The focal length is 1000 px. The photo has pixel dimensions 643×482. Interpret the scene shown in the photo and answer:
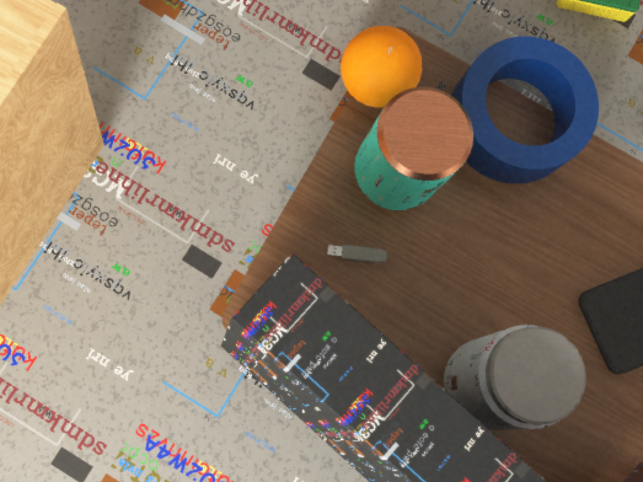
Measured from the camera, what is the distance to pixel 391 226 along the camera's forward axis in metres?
0.857

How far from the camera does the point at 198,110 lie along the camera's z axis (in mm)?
855

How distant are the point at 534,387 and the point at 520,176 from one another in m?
0.211

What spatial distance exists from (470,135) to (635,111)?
221 mm

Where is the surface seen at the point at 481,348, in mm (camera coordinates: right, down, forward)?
(118, 80, 750)

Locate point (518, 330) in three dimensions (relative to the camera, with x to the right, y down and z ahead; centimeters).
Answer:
(14.0, 6.4, 72.5)

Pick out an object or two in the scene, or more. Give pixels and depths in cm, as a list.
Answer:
- plug (358, 253): 83.8 cm
- can (413, 148): 75.6 cm

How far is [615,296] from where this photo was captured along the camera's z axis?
86.2 centimetres

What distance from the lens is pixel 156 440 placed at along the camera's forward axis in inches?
31.35

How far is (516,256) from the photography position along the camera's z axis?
0.867 m

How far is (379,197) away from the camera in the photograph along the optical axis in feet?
2.733

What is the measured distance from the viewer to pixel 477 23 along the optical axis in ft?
2.967

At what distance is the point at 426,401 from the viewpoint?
634 mm
